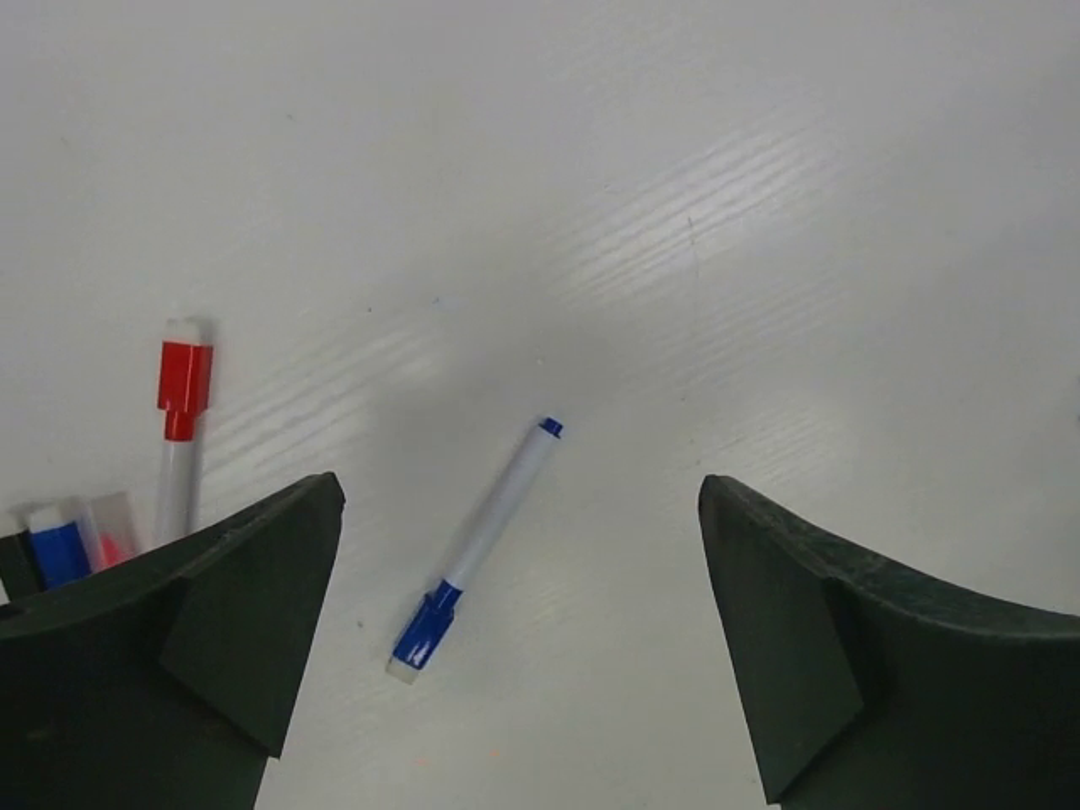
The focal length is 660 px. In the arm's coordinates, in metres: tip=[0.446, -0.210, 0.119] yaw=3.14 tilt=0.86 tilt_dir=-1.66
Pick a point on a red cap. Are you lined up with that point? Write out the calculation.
Red cap: at (186, 361)
Spot straight below the gripper: (502, 449)
Offset right in the image ~ -0.107 m
Offset up in the image ~ 0.033 m
Image right, in the arm's axes = (cos(yaw), sin(yaw)) = (cos(3.14), sin(3.14)) = (-1.000, 0.002)
Image up, in the arm's axes = (-sin(yaw), cos(yaw)) = (-0.002, -1.000)
Move = offset right * image right + offset up * image up = -0.107 * (-1.000, 0.002) + 0.033 * (-0.002, -1.000) = (0.107, -0.033) m
New position = tip + move = (0.446, -0.210) + (0.107, -0.033) = (0.553, -0.243) m
Distance to move = sqrt(0.107**2 + (-0.033)**2) = 0.112 m
Lined up (within 0.02 m)? 0.112 >= 0.02, so no
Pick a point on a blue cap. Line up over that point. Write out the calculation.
Blue cap: at (432, 620)
Spot straight below the gripper: (502, 449)
Offset right in the image ~ -0.027 m
Offset up in the image ~ -0.061 m
Image right, in the arm's axes = (cos(yaw), sin(yaw)) = (cos(3.14), sin(3.14)) = (-1.000, 0.002)
Image up, in the arm's axes = (-sin(yaw), cos(yaw)) = (-0.002, -1.000)
Move = offset right * image right + offset up * image up = -0.027 * (-1.000, 0.002) + (-0.061) * (-0.002, -1.000) = (0.027, 0.061) m
New position = tip + move = (0.446, -0.210) + (0.027, 0.061) = (0.473, -0.149) m
Distance to move = sqrt(0.027**2 + 0.061**2) = 0.067 m
Lined up to begin with (within 0.02 m)? 0.067 >= 0.02, so no
